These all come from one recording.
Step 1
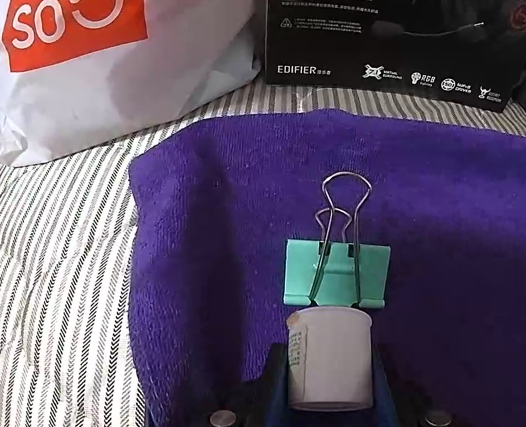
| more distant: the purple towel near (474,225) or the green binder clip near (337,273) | the purple towel |
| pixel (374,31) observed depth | 211 mm |
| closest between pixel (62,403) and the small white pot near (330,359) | the small white pot near (330,359) |
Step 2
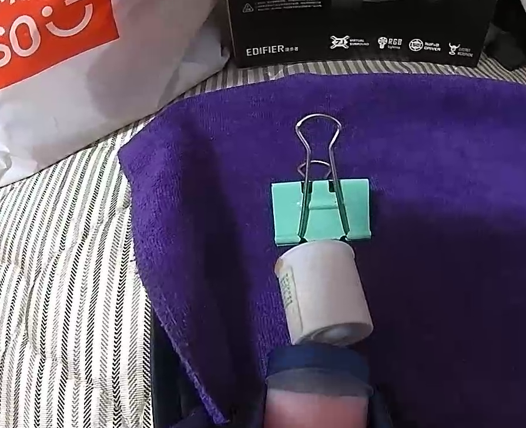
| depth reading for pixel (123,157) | 177 mm |
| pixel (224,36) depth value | 269 mm |
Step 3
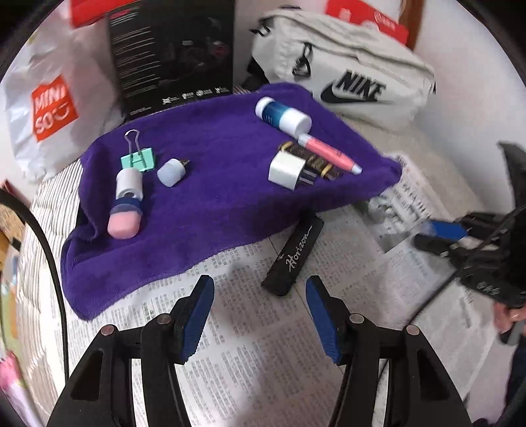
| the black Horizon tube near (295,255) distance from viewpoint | 157 mm |
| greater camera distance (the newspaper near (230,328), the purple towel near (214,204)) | the purple towel |
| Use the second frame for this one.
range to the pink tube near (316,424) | 95 mm |
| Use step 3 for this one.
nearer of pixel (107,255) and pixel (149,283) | pixel (107,255) |
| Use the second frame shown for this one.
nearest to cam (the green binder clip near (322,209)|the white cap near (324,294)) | the white cap |
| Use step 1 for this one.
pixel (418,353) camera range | 119 mm |
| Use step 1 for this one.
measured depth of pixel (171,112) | 220 mm |
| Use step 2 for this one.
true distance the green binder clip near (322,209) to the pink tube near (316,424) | 87 mm |
